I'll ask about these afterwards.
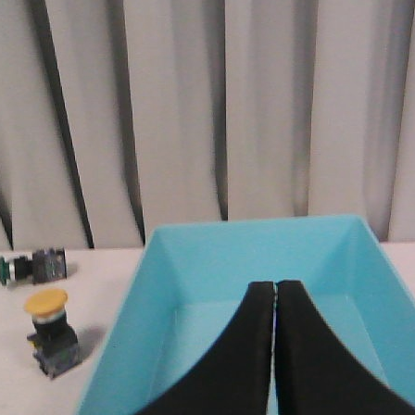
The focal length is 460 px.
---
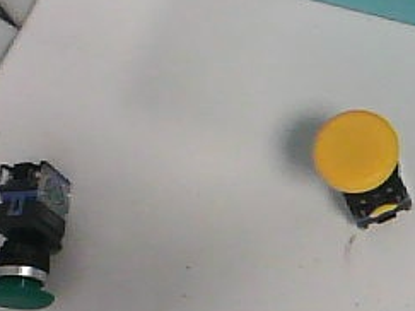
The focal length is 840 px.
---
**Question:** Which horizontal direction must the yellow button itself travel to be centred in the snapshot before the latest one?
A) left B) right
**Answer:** B

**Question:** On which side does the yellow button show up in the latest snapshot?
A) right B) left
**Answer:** A

